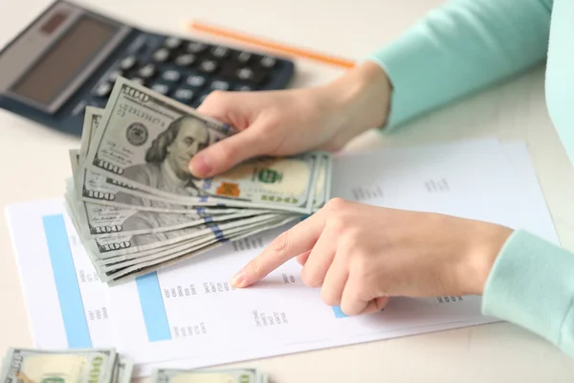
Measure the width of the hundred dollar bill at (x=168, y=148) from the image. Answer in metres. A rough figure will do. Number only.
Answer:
0.06
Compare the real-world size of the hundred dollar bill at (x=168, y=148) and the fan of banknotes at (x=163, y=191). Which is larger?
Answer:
fan of banknotes
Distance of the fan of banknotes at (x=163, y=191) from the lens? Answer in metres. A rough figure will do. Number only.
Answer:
0.72
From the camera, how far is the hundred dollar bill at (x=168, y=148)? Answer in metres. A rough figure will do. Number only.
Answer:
0.73
